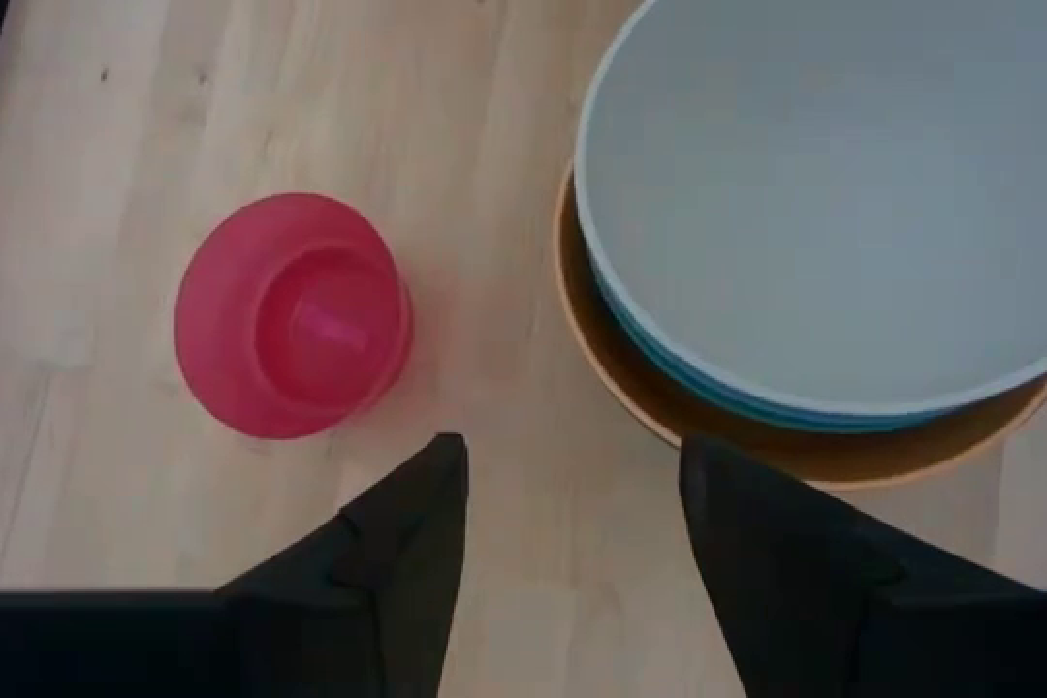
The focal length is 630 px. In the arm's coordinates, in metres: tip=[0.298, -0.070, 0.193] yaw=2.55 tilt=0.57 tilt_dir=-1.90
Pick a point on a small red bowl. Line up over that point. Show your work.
Small red bowl: pixel (293, 317)
Going straight down, the gripper lands at: (615, 473)
Gap right in the picture ≈ -0.170 m
Gap up in the picture ≈ 0.083 m
Picture right, in the arm's axes = (cos(yaw), sin(yaw)) = (cos(2.55), sin(2.55)) = (-0.830, 0.558)
Picture up, in the arm's axes = (-sin(yaw), cos(yaw)) = (-0.558, -0.830)
Move = gap right × picture right + gap up × picture up = -0.170 × (-0.830, 0.558) + 0.083 × (-0.558, -0.830) = (0.095, -0.164) m
Target = tip + move = (0.298, -0.070) + (0.095, -0.164) = (0.393, -0.234) m
Distance to move = √(0.095² + (-0.164)²) = 0.190 m
Lined up to begin with (within 0.02 m)? 0.190 ≥ 0.02, so no
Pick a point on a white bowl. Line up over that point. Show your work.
White bowl: pixel (852, 194)
Going straight down, the gripper lands at: (615, 473)
Gap right in the picture ≈ 0.078 m
Gap up in the picture ≈ 0.083 m
Picture right, in the arm's axes = (cos(yaw), sin(yaw)) = (cos(2.55), sin(2.55)) = (-0.830, 0.558)
Picture up, in the arm's axes = (-sin(yaw), cos(yaw)) = (-0.558, -0.830)
Move = gap right × picture right + gap up × picture up = 0.078 × (-0.830, 0.558) + 0.083 × (-0.558, -0.830) = (-0.111, -0.025) m
Target = tip + move = (0.298, -0.070) + (-0.111, -0.025) = (0.187, -0.095) m
Distance to move = √((-0.111)² + (-0.025)²) = 0.114 m
Lined up to begin with (within 0.02 m)? 0.114 ≥ 0.02, so no
